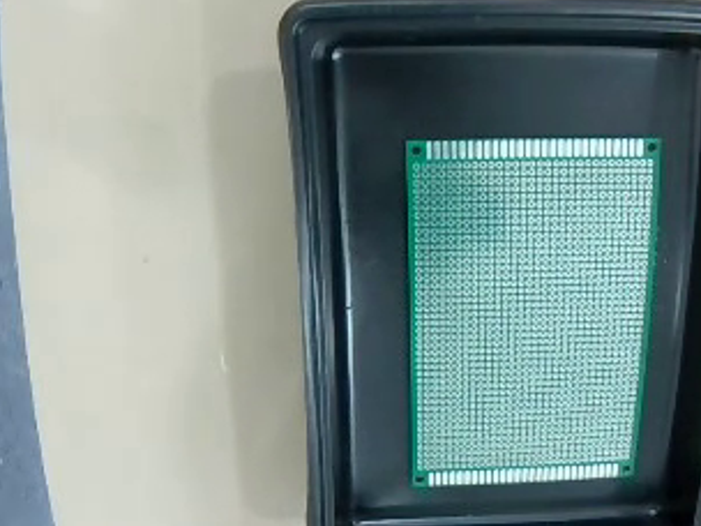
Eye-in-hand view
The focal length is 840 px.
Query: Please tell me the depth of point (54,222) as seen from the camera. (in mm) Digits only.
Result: 256
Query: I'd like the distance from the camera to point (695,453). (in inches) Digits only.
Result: 10.1
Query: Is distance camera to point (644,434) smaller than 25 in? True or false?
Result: True.
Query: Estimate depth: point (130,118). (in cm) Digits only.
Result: 24.6
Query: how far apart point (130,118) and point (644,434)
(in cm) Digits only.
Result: 20.1
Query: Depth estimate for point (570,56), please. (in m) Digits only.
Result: 0.236
